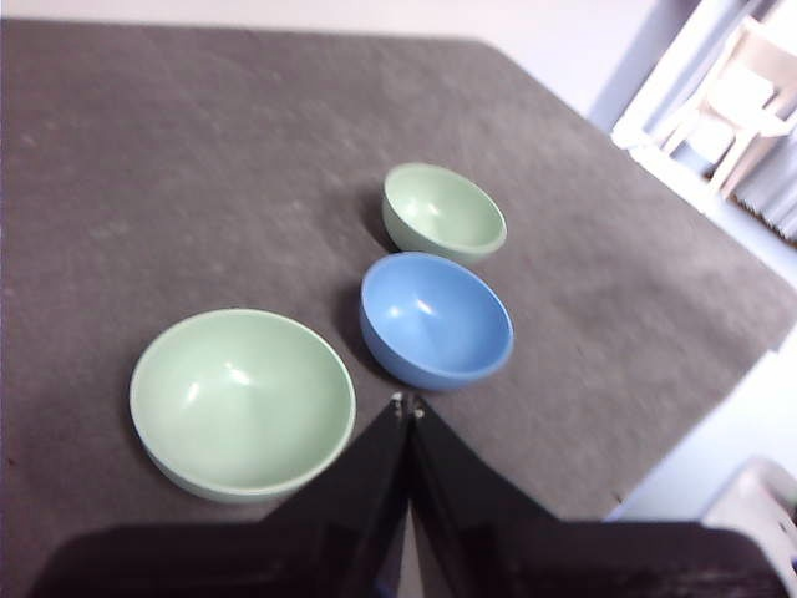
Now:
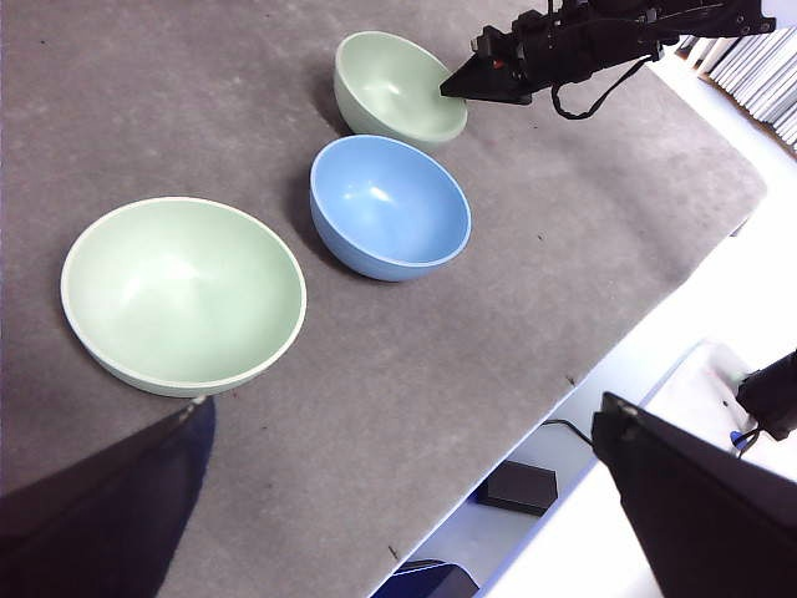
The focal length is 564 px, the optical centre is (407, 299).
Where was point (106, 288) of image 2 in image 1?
[169, 393]
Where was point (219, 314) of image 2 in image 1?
[270, 421]
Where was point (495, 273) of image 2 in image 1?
[536, 385]
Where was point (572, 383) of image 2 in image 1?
[618, 500]
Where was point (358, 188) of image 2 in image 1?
[404, 302]
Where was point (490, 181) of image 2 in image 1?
[528, 296]
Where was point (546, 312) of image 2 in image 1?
[589, 426]
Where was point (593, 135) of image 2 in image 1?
[626, 254]
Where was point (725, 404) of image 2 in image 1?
[782, 527]
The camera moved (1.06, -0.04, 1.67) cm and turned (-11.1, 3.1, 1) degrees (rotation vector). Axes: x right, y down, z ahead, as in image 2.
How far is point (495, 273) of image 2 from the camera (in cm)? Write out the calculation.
Same point in image 1: (536, 385)
Lens distortion: small
Corrected for the turn = (536, 385) rotated by (11.1, -3.1, -1) degrees = (504, 273)
Disparity in x = 504 - 495 = 9 px, too small to triangulate
Estimated depth: about 54.0 cm
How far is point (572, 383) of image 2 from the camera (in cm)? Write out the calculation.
Same point in image 1: (618, 500)
Lens distortion: small
Corrected for the turn = (618, 500) rotated by (11.1, -3.1, -1) degrees = (577, 378)
Disparity in x = 577 - 572 = 5 px, too small to triangulate
Estimated depth: about 49.9 cm
